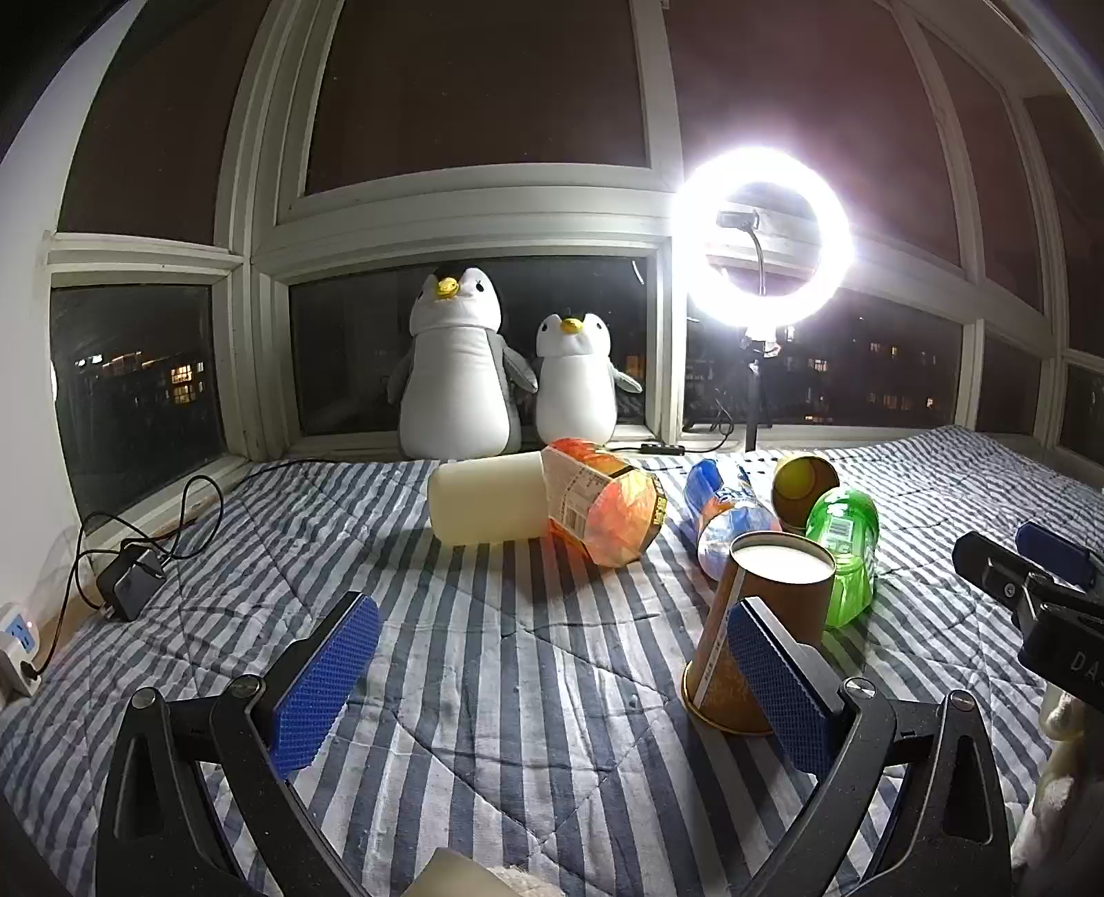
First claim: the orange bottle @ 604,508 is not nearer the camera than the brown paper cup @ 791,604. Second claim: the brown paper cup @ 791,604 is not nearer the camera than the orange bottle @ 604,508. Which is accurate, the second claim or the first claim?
the first claim

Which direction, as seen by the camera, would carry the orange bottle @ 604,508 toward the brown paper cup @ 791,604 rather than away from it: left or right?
right

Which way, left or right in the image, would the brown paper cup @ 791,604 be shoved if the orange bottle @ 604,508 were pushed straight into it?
right

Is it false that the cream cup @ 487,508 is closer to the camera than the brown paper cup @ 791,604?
yes

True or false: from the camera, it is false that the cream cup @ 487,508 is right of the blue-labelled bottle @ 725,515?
true

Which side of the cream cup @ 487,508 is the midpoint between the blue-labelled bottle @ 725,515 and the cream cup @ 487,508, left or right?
right

